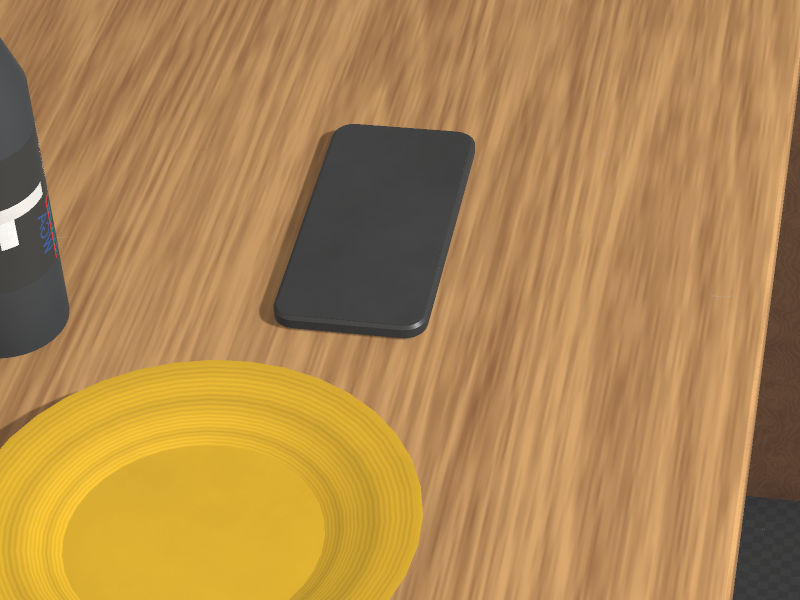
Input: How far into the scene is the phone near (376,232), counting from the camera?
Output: Looking through the camera, the phone near (376,232) is about 121.7 cm away.
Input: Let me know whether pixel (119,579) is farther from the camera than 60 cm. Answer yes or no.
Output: yes
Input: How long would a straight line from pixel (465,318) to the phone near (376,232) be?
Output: The distance separating pixel (465,318) and the phone near (376,232) is roughly 7.3 cm.
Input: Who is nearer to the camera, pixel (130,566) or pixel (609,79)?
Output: Comparing pixel (130,566) with pixel (609,79), the nearer to the camera is pixel (130,566).
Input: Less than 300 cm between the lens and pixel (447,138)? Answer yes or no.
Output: yes
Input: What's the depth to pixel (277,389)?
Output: The z-distance from the camera to pixel (277,389) is 112.5 cm.
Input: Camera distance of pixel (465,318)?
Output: The distance from the camera to pixel (465,318) comes out to 117.7 cm.
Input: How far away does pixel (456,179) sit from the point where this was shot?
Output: The distance from the camera to pixel (456,179) comes out to 124.6 cm.
